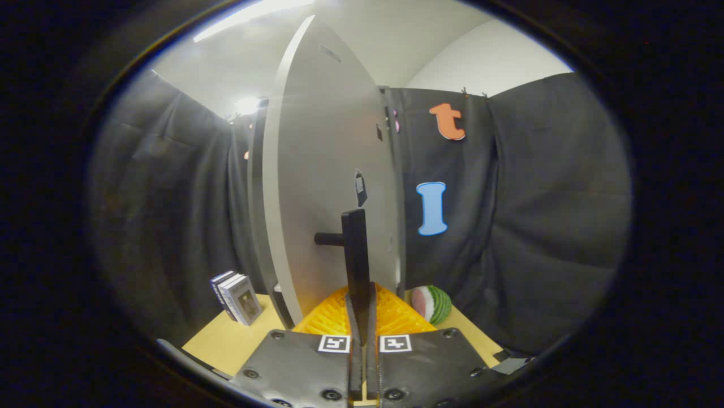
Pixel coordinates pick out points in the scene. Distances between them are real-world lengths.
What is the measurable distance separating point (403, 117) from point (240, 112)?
3.305ft

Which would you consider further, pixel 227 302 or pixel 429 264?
pixel 429 264

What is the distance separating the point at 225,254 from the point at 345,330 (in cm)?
112.0

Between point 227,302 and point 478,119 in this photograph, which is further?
point 478,119

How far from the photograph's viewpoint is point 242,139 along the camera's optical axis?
2.683 ft

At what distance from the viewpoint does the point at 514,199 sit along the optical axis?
2.028ft

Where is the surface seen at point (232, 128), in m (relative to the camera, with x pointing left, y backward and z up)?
(0.827, -0.799, 0.583)

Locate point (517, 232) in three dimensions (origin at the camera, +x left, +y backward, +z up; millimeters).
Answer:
(-660, -613, -104)

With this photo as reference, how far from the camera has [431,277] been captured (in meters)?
0.885

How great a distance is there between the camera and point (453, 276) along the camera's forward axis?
0.858m

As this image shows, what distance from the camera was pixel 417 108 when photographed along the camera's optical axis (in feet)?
2.607

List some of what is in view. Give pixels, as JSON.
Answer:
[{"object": "grey shoe cabinet door", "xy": [322, 170]}, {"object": "black upright bar handle", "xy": [354, 249]}, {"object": "wooden table", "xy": [227, 340]}, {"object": "toy watermelon slice", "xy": [433, 303]}]

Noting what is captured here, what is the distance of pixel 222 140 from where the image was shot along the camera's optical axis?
75.0 centimetres

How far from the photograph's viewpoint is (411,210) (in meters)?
0.870

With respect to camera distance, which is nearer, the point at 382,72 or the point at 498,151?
the point at 498,151

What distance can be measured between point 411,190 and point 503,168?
18.53 inches

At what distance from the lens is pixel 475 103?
0.684 meters

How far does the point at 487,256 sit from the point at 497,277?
0.488 feet
